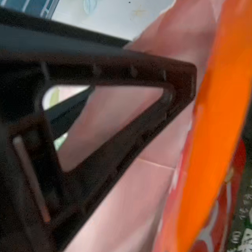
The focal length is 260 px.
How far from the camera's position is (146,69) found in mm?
90

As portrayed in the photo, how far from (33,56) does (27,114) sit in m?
0.013

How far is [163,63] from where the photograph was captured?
0.301 ft

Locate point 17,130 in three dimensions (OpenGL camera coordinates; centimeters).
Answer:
(-2.5, -0.1, -6.4)

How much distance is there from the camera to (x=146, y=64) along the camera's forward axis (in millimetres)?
87

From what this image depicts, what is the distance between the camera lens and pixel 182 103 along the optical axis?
0.343ft

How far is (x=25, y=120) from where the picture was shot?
0.065 m

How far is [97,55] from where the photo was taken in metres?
0.075

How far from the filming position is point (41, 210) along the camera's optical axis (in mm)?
75

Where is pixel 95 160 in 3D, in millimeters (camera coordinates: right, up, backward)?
(-10, -12, -95)

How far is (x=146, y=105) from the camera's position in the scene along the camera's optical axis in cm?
10.3
